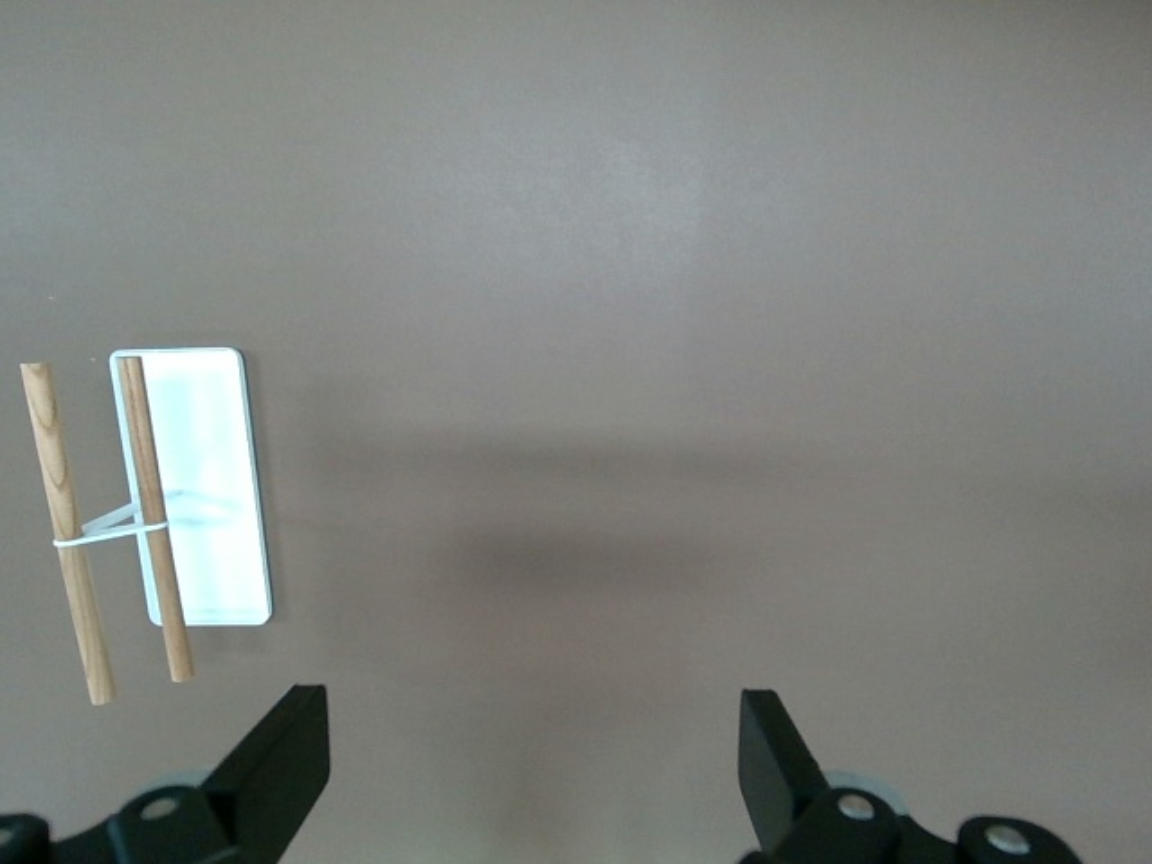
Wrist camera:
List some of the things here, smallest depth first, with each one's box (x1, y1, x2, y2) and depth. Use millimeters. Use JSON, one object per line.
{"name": "wooden stick", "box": [20, 364, 115, 706], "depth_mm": 437}
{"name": "wooden stick", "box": [117, 356, 194, 682], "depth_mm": 464}
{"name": "white rectangular tray", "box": [110, 347, 272, 626], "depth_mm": 564}

